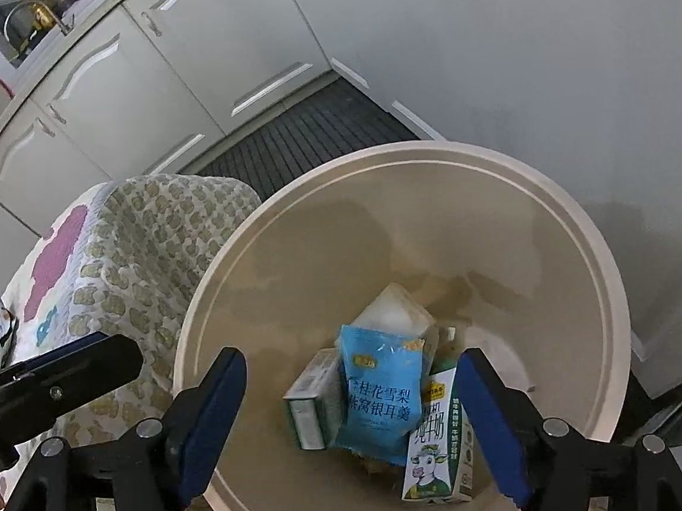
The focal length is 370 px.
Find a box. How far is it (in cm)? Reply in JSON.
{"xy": [439, 469], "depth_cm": 24.6}
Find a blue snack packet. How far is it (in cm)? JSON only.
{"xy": [383, 363], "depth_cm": 31.4}
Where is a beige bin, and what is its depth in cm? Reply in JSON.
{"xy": [482, 238], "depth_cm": 26.2}
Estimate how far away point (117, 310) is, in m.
0.217
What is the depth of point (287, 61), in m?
1.149
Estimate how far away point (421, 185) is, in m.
0.253
